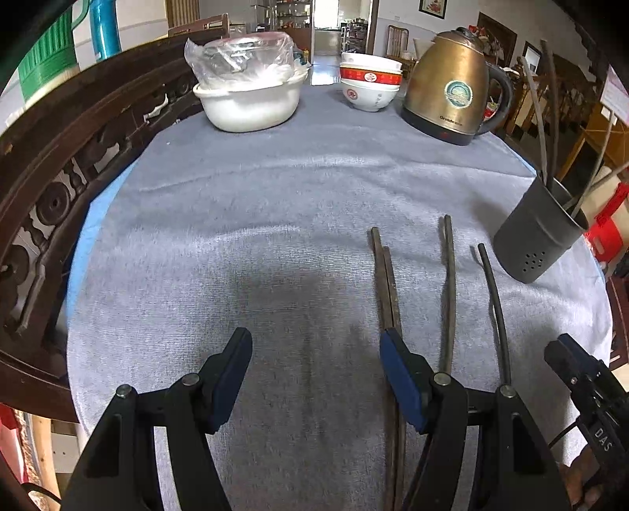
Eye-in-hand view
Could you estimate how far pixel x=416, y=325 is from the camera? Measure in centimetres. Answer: 16.6
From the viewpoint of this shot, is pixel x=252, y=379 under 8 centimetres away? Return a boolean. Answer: false
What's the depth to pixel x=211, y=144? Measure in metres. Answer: 0.295
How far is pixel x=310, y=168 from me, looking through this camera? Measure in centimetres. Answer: 25.9
